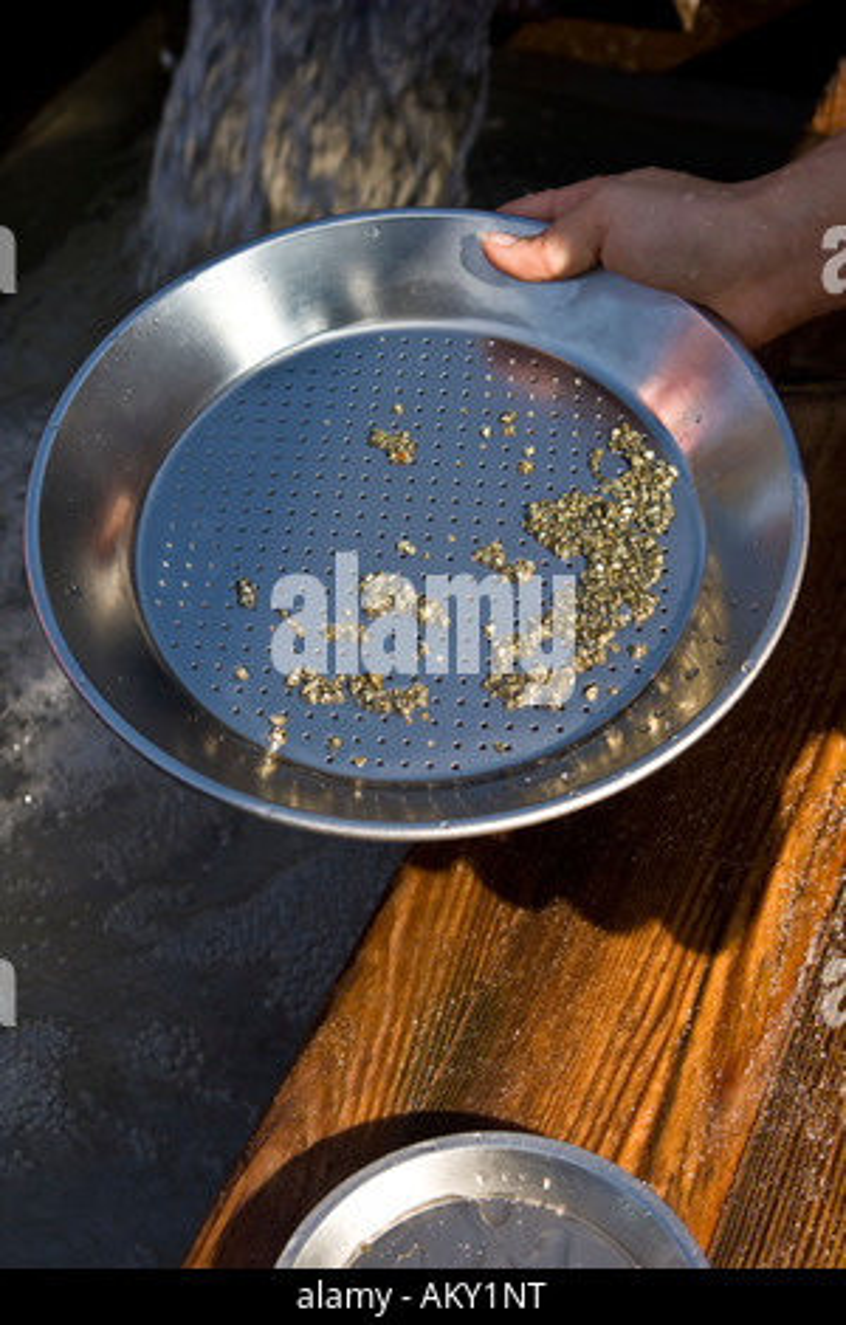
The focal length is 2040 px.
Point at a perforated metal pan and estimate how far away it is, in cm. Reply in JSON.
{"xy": [308, 486], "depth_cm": 79.8}
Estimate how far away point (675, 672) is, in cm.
74.6
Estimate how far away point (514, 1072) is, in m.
0.70
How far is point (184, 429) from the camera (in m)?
0.81
